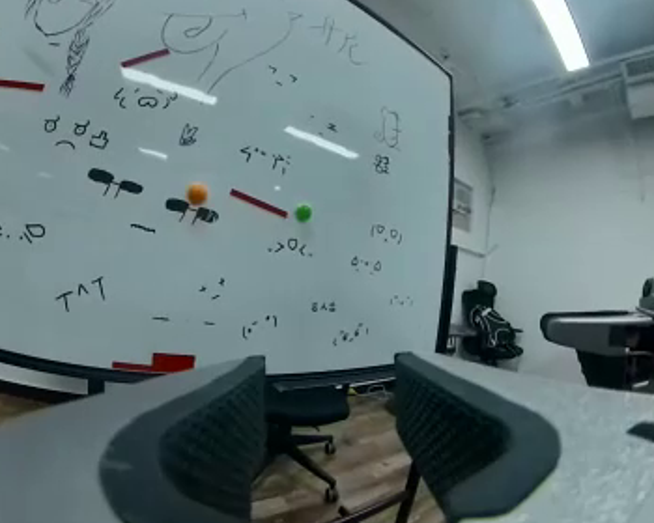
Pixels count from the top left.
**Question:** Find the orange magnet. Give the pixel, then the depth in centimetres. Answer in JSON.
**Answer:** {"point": [197, 193], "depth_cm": 40.6}

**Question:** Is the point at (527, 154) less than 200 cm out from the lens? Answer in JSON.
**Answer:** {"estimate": false}

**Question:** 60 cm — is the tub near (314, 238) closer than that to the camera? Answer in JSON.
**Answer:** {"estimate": null}

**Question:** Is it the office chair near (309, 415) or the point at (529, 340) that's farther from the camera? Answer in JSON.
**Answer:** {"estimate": "point at (529, 340)"}

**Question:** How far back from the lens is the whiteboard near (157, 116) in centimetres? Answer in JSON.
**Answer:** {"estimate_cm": 36.0}

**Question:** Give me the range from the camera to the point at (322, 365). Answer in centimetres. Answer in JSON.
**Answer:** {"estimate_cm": 55.5}

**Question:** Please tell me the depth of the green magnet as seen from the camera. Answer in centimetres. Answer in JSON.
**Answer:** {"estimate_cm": 50.6}

